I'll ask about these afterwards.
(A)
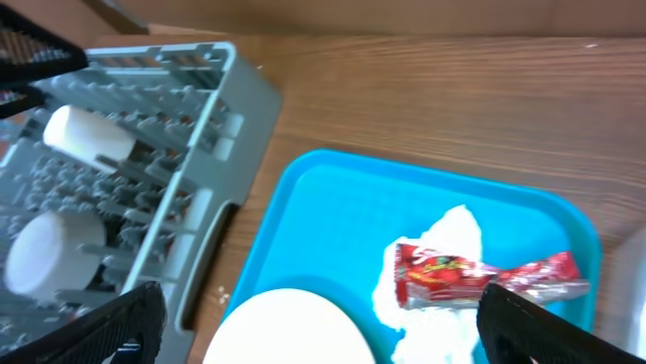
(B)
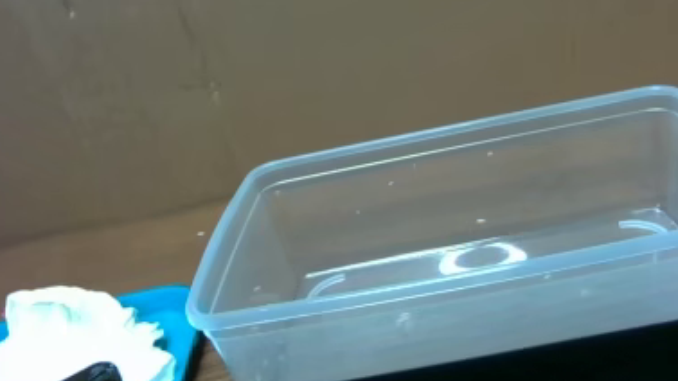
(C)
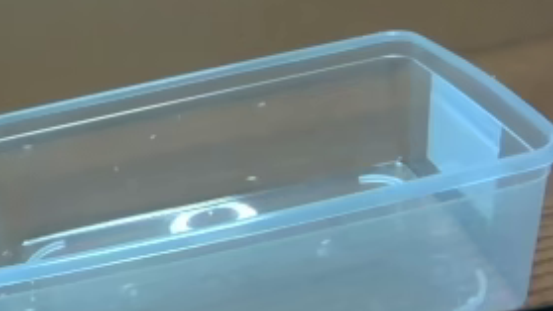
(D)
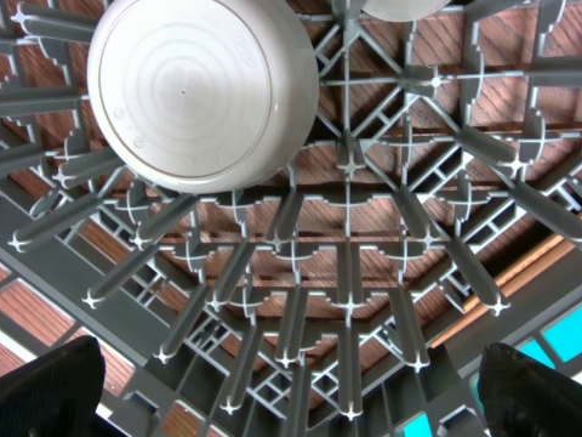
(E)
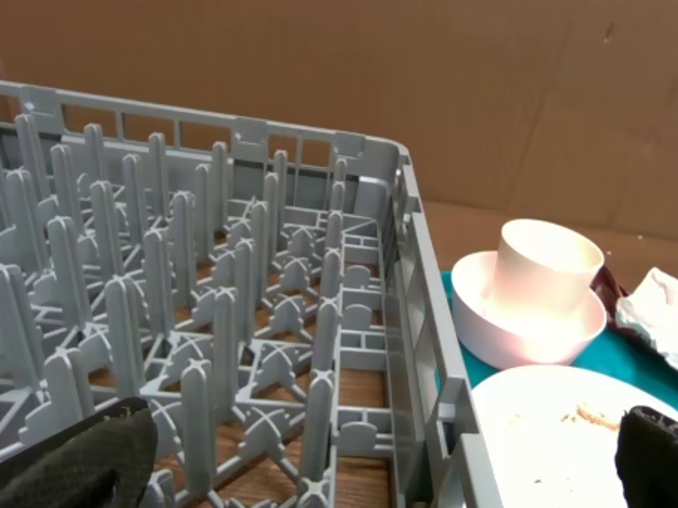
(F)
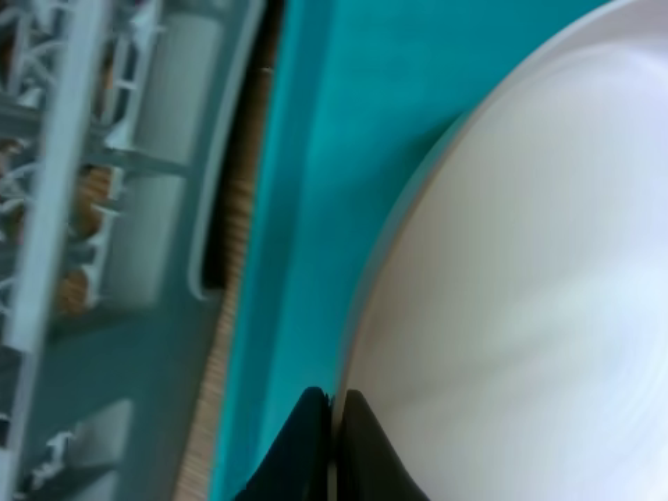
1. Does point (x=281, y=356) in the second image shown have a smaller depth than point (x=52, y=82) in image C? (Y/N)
Y
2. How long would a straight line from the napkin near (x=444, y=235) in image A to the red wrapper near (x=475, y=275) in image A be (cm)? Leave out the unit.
4.1
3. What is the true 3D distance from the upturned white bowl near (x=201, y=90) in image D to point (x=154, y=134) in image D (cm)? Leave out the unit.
3.2
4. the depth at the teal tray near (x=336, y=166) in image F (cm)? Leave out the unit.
20.0
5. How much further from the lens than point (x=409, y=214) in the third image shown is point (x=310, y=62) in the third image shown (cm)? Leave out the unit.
14.5
